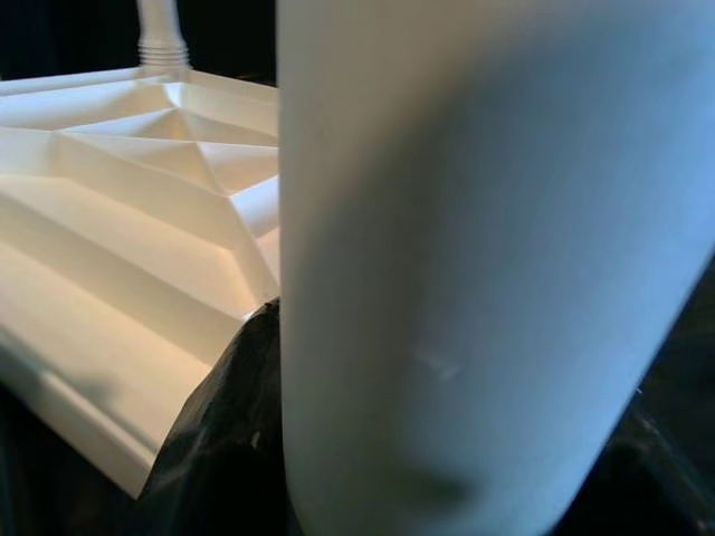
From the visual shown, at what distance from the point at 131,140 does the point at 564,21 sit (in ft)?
0.833

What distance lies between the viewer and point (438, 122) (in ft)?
0.139

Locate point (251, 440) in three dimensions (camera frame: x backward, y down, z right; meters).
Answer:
(-0.058, 0.023, -0.014)

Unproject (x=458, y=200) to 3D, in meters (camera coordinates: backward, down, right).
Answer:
(-0.045, -0.006, 0.010)

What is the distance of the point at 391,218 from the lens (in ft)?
0.158

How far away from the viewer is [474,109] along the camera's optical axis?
41 millimetres

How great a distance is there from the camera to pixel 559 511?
5.7cm

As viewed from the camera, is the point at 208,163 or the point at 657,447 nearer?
the point at 657,447

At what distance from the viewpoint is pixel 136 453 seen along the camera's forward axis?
0.108 metres

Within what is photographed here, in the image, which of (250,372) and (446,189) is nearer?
(446,189)

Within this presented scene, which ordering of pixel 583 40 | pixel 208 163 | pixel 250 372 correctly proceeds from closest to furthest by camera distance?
pixel 583 40, pixel 250 372, pixel 208 163

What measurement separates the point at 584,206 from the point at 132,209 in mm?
209

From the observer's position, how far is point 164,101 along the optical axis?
1.198ft

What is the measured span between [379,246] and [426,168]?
0.034 feet

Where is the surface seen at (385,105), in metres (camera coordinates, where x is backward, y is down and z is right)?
(-0.044, -0.016, 0.003)

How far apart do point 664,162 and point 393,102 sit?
0.091ft

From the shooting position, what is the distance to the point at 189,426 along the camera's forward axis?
0.061m

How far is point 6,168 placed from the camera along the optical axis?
8.82 inches

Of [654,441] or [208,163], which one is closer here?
[654,441]

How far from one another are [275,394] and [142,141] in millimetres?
230

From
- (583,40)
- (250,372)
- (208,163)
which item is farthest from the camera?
(208,163)

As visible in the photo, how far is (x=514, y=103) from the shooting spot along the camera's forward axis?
0.133ft
